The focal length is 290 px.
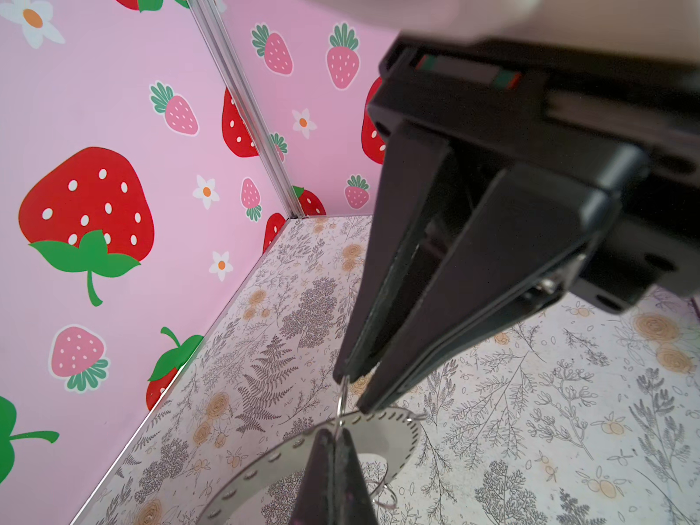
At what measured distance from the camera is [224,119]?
647 millimetres

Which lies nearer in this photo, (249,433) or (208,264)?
(249,433)

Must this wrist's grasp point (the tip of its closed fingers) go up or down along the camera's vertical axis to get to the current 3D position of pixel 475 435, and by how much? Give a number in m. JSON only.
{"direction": "down", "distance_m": 0.129}

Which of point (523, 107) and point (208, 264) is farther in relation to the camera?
point (208, 264)

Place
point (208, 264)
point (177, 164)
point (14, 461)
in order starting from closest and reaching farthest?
point (14, 461), point (177, 164), point (208, 264)

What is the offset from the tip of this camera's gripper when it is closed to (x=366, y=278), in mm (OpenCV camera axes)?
(11, -50, 3)

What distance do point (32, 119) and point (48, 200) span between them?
0.321 feet

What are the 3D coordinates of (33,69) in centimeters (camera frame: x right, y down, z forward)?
(-41.7, -23.8, 37.4)

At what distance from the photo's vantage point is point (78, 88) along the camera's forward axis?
416 mm

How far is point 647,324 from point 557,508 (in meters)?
0.237

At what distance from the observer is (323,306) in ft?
1.769

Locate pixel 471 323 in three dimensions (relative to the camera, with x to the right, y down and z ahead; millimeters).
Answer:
(31, 15, 76)

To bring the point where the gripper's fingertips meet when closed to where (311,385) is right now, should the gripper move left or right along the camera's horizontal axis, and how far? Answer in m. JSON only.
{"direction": "left", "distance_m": 0.053}

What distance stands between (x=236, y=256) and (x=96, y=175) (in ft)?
0.967

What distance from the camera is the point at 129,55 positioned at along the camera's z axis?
0.476 metres

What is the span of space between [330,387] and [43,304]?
414 millimetres

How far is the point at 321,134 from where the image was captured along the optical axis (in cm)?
68.6

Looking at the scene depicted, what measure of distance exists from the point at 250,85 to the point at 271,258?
0.367 m

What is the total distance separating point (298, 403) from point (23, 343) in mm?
373

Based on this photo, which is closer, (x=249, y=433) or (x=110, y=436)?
(x=249, y=433)

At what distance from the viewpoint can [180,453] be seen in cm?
41.2

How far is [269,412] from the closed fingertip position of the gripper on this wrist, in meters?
0.379

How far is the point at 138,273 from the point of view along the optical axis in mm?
488

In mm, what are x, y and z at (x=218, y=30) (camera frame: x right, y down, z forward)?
(-268, -436, 597)

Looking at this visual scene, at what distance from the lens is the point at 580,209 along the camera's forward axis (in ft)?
0.196

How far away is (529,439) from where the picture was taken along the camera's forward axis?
0.318 meters

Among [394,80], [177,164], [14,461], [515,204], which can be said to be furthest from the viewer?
[177,164]
